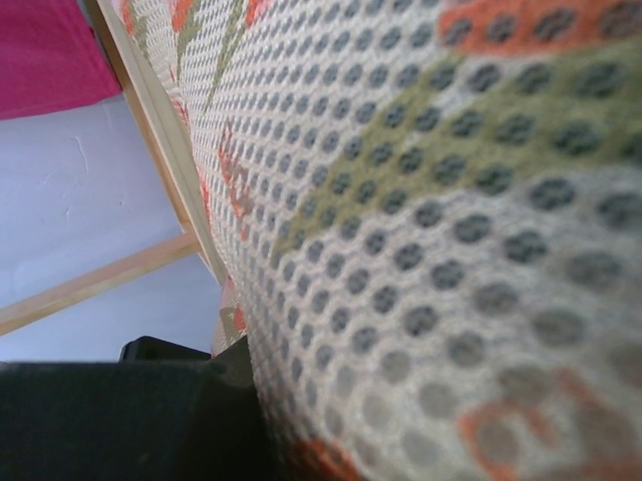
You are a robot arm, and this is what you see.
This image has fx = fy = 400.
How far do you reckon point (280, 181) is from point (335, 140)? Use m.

0.014 m

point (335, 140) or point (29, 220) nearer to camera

point (335, 140)

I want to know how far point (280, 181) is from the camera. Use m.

0.071 m

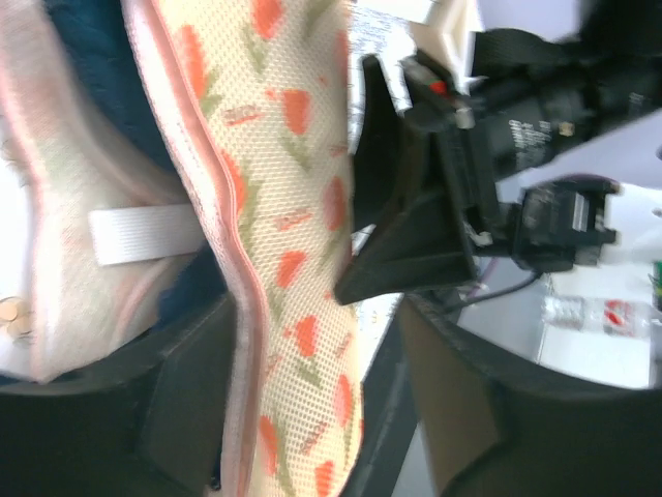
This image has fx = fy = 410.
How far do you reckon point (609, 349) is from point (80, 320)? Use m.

0.897 m

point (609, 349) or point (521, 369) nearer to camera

point (521, 369)

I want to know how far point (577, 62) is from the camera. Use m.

0.193 m

